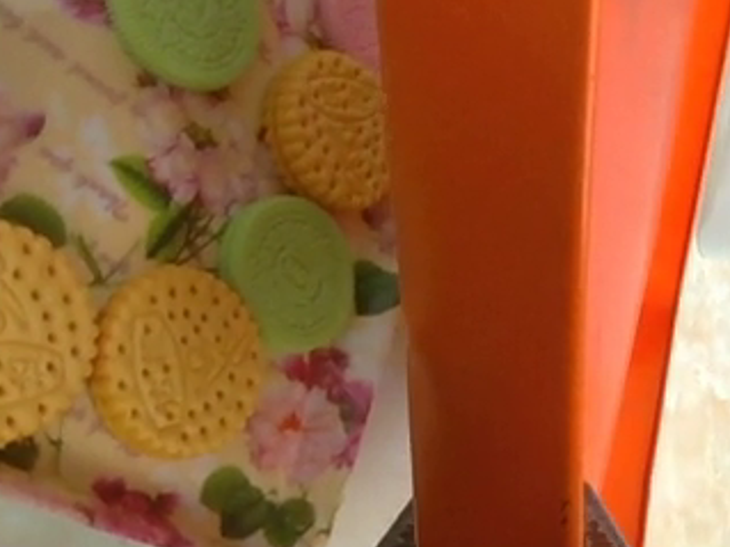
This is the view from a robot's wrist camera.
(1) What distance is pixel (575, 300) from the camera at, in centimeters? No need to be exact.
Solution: 7cm
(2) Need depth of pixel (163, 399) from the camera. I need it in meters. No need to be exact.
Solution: 0.25m
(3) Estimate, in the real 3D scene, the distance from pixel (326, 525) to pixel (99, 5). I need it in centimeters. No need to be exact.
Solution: 15cm
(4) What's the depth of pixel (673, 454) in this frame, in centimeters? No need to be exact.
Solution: 46cm
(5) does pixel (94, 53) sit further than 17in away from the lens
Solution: No
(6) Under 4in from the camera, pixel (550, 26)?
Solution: Yes
